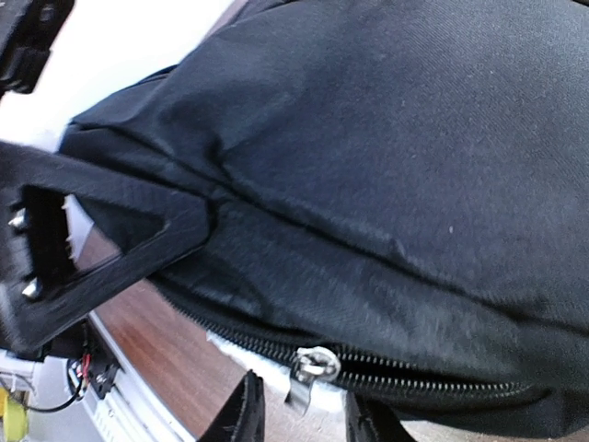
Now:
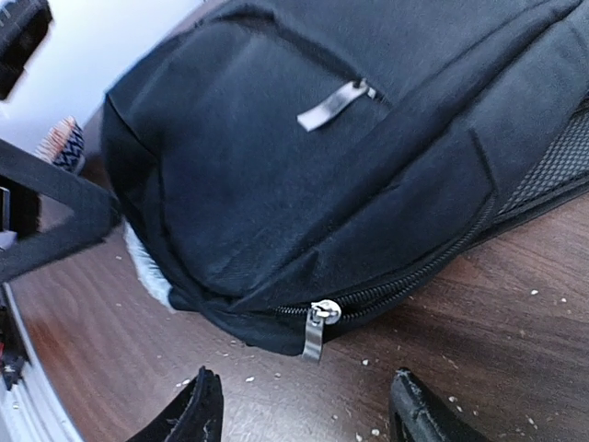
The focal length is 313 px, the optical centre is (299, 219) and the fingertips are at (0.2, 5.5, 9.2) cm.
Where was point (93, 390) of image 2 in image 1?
[203, 386]
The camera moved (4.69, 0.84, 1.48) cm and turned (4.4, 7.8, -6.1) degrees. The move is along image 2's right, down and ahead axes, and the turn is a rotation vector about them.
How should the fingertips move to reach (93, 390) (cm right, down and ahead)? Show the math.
Same point in image 1: (203, 386)
Lens distortion: too large to triangulate
Depth by eye ≈ 20.5 cm
Right of the camera ≈ -18.2 cm
Down from the camera ≈ 15.2 cm
Offset = (right, down, depth) − fingertips = (-18.2, 15.2, 20.5) − (0.2, 5.5, 9.2) = (-18.4, 9.7, 11.3) cm
Between the fingers? no
